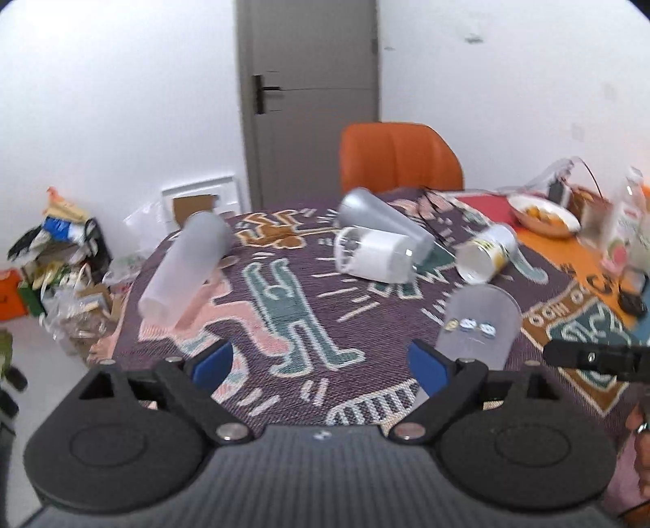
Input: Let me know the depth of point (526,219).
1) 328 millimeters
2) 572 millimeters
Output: 2) 572 millimeters
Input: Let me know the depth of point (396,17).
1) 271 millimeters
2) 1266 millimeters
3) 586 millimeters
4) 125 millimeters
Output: 2) 1266 millimeters
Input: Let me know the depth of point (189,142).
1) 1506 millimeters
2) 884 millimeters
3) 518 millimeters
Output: 1) 1506 millimeters
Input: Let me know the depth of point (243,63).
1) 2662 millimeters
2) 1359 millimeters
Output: 2) 1359 millimeters
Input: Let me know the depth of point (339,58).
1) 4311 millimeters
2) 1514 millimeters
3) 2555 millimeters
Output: 2) 1514 millimeters
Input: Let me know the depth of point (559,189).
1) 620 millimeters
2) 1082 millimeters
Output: 1) 620 millimeters
